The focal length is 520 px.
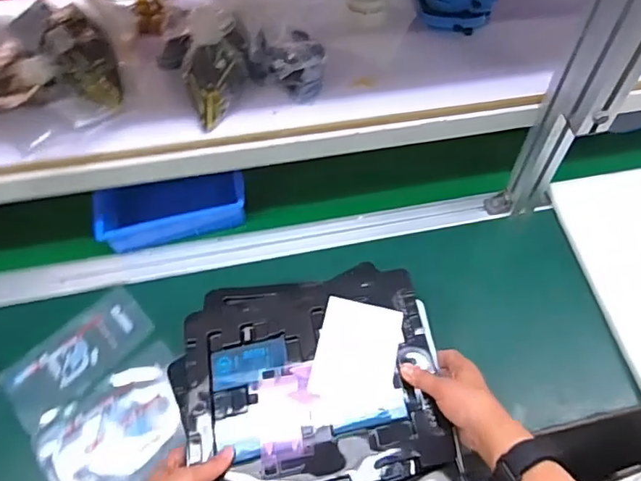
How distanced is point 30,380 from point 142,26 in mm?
464

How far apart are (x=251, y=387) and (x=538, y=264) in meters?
0.445

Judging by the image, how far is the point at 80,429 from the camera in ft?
2.258

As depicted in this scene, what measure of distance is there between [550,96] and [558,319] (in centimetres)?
32.8

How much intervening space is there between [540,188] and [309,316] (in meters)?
0.381

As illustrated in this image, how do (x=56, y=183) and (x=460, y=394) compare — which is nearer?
(x=460, y=394)

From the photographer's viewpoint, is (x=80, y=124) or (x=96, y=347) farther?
(x=96, y=347)

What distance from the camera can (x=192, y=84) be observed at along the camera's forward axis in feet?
1.868

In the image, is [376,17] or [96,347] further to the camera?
[96,347]

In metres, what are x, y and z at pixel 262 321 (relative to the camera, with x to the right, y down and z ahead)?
(-0.065, 0.091, 0.653)

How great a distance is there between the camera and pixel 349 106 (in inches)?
26.25

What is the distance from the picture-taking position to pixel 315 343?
63.5cm

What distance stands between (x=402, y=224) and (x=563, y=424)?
0.340m

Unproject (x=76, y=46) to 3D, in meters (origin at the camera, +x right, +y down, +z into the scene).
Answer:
(-0.262, -0.214, 0.568)

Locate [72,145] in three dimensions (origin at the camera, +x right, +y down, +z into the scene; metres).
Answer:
(-0.260, -0.105, 0.573)

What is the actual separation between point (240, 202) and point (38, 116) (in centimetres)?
27.2

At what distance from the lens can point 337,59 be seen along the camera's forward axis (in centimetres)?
64.2

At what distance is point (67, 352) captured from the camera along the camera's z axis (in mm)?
733

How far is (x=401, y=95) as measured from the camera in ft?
2.252

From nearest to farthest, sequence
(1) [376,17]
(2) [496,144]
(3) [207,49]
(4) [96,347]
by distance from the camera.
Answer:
(3) [207,49], (1) [376,17], (4) [96,347], (2) [496,144]

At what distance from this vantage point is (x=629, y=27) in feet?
1.412

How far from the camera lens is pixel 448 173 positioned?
987 millimetres

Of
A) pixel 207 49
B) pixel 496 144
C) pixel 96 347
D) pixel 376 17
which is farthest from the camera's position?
pixel 496 144
